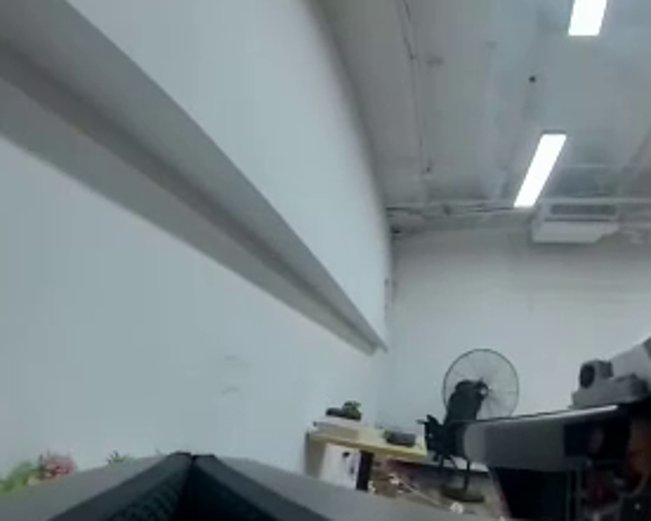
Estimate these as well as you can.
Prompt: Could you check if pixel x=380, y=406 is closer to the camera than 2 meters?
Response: nope

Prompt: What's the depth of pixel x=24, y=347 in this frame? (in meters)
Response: 0.397 meters or so.

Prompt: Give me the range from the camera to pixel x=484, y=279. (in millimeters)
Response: Around 4651 millimeters.

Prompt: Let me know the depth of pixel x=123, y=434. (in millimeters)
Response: Estimated at 592 millimeters.

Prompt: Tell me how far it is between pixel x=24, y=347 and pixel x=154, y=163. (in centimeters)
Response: About 50.2 centimeters, straight-line.

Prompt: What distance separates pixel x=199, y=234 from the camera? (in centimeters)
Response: The camera is 90.9 centimeters from pixel x=199, y=234.

